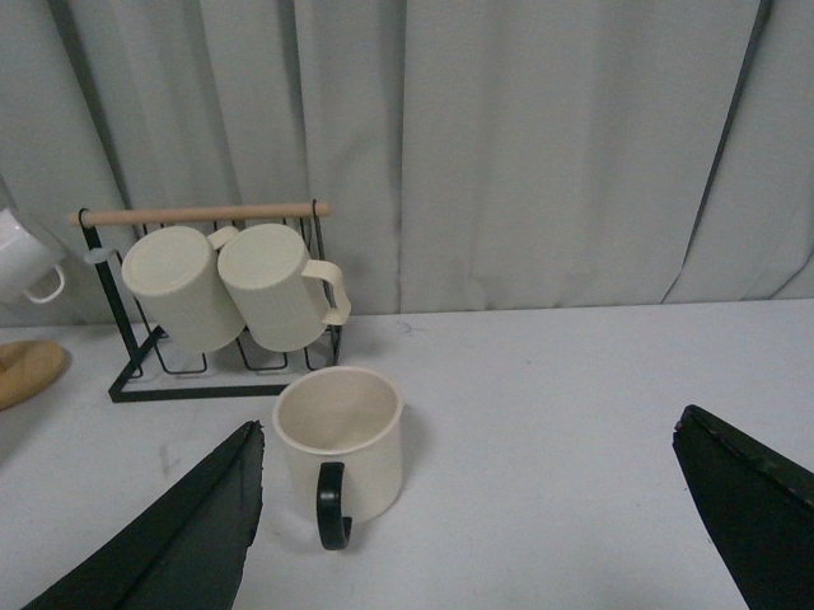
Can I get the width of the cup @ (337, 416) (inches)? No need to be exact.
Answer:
Approx. 3 in.
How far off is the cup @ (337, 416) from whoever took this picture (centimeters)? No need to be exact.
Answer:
Approx. 43 cm.
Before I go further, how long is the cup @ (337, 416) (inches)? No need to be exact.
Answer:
Approx. 5 in.
